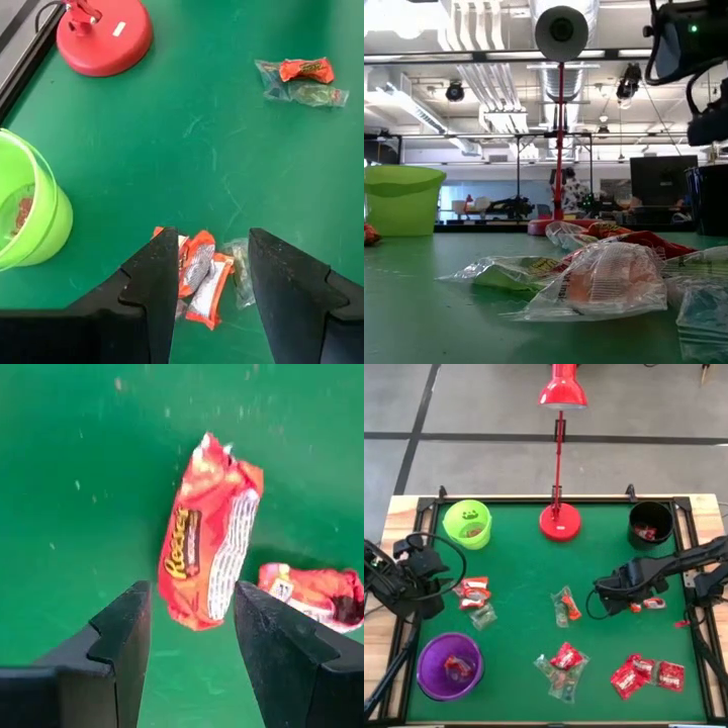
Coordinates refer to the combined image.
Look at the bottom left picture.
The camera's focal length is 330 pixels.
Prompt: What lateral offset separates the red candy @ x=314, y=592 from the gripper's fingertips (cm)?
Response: Right by 5.6 cm.

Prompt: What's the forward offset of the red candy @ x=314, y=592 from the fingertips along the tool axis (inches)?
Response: 1.5 in.

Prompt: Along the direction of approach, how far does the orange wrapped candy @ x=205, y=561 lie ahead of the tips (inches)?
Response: 1.1 in.

